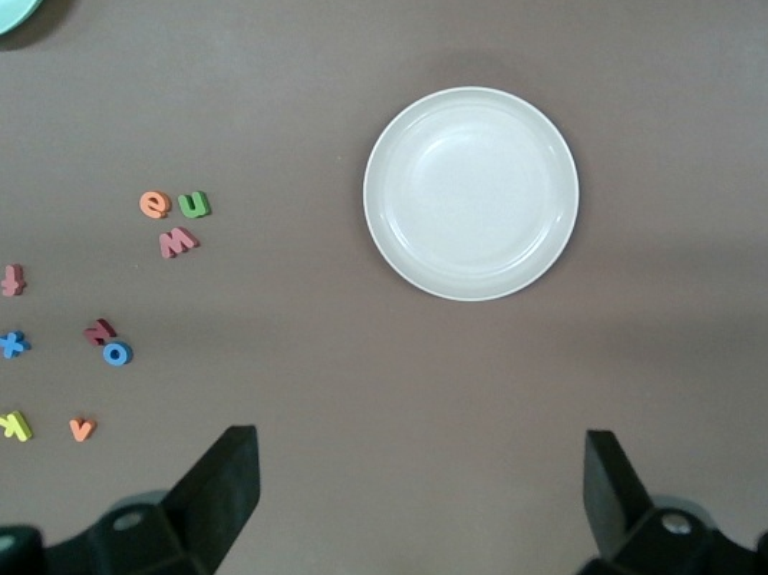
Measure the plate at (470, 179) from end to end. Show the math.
Physical size ~ 19.8 cm
Endpoints: (363, 194), (577, 194)
Size in the image = 577 - 363 = 214 px
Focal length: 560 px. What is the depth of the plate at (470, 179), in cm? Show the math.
Distance from the camera = focal length * physical size / size in the image = 560 * 19.8 / 214 = 51.8 cm
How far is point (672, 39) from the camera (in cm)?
50.4
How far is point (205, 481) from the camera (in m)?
0.12
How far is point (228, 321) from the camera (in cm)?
57.2
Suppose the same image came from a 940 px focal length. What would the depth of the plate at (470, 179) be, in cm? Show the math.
Distance from the camera = focal length * physical size / size in the image = 940 * 19.8 / 214 = 87.0 cm
